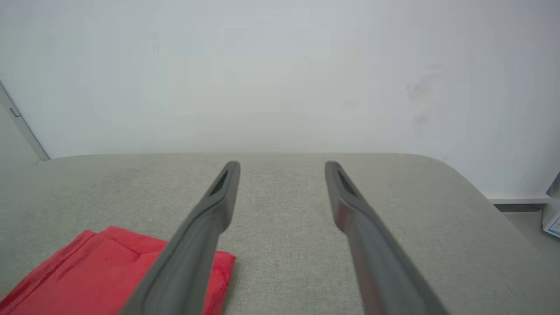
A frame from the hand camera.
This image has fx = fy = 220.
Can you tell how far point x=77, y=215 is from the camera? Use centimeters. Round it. 35 cm
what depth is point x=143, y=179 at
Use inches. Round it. 17 in
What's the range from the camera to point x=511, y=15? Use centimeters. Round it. 47 cm
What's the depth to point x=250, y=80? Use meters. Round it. 0.61 m
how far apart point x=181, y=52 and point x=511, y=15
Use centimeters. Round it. 84 cm
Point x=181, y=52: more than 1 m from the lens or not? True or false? false
